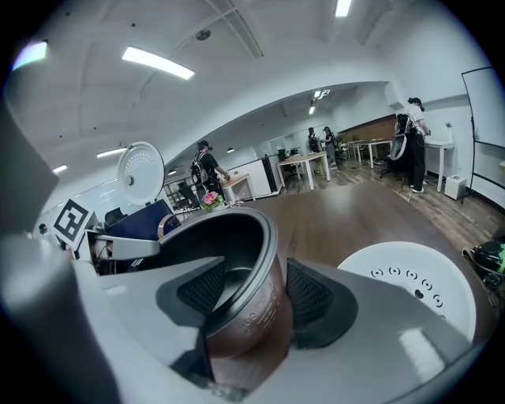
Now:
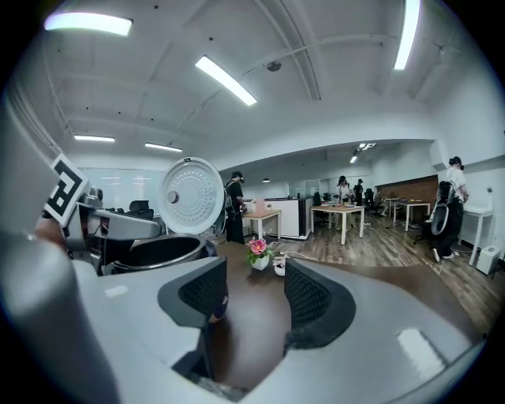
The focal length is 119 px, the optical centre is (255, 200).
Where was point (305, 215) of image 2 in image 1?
[272, 171]
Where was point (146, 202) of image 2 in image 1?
[118, 209]
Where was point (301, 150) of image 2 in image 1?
[252, 110]
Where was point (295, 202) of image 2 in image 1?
[259, 162]
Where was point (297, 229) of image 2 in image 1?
[268, 186]
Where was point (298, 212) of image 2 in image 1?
[265, 171]
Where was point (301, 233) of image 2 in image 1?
[272, 190]
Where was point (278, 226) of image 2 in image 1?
[251, 189]
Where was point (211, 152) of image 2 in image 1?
[164, 138]
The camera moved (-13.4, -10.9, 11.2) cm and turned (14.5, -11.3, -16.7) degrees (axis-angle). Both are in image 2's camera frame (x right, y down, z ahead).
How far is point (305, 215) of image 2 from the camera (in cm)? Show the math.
In image 1: (272, 171)
Lens distortion: small
With the camera's turn undone = (272, 171) rotated by (-14.5, 11.3, 16.7) degrees = (300, 210)
Shift in x = 300 - 305 = -5 px, too small to triangulate
Depth ≈ 265.3 cm
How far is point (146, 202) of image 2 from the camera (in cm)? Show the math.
In image 1: (118, 209)
Lens distortion: too large to triangulate
Depth ≈ 150.5 cm
